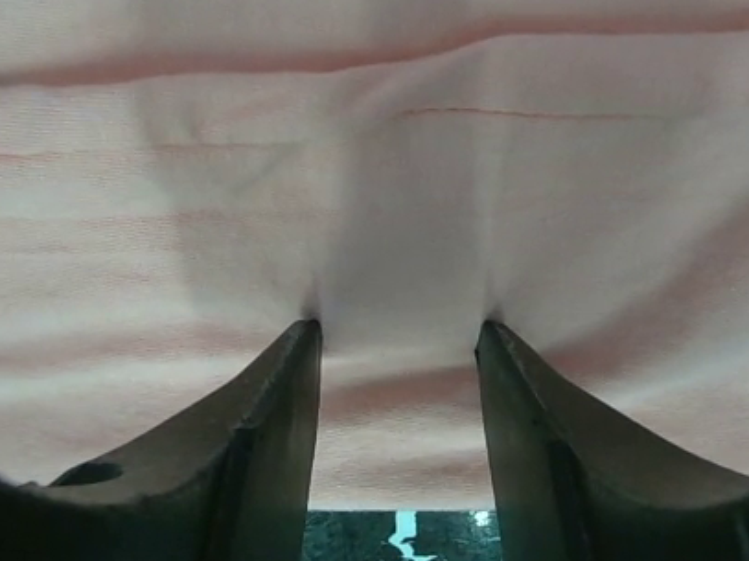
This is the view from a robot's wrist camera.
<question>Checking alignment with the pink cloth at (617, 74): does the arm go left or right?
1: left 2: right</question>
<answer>2</answer>
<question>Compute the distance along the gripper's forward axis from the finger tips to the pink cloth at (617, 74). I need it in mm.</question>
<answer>16 mm</answer>
